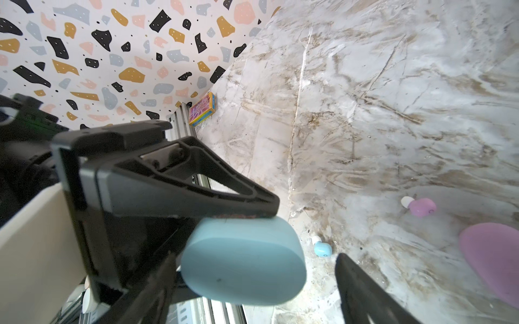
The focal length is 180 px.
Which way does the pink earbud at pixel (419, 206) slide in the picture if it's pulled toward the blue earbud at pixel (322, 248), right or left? left
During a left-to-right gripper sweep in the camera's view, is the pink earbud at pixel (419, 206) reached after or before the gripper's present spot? after
